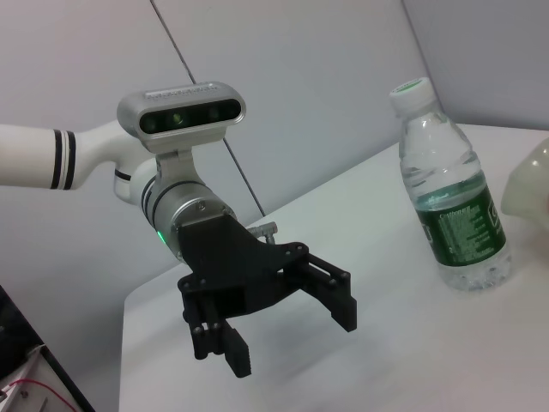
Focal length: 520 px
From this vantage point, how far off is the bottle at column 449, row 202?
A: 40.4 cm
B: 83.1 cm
A: 40.4 cm
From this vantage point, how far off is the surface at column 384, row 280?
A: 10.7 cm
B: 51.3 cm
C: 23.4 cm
B: 51.3 cm
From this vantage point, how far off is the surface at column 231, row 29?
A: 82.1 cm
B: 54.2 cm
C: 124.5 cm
A: 82.1 cm
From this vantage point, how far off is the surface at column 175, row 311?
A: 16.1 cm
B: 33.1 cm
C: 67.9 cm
C: 67.9 cm
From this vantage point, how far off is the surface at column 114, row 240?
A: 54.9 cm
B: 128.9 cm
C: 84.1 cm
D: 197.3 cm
C: 84.1 cm
